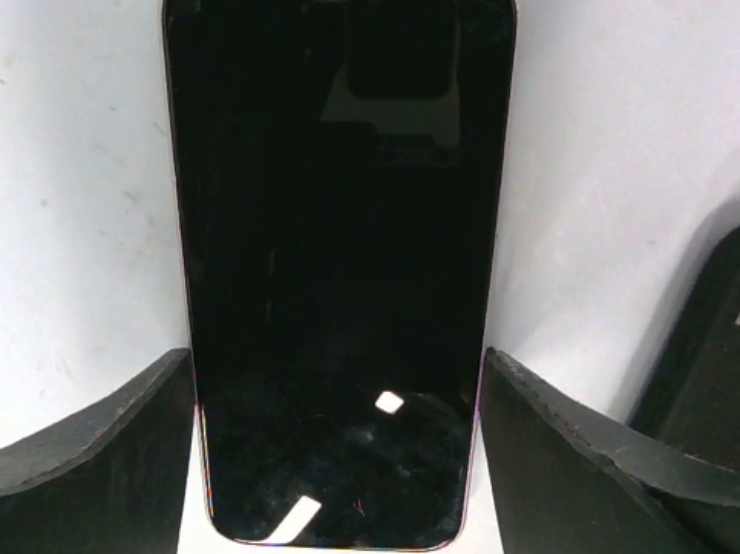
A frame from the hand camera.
At what distance from the camera does the phone at pixel 339,248 appear in millimetres?
Answer:
136 mm.
How far is the spot at pixel 693,178 from where the picture was taken in millimetres?
Answer:
139 mm.
How much distance separates the camera from the spot at pixel 596,510 in millimetres?
Answer:
81 mm.
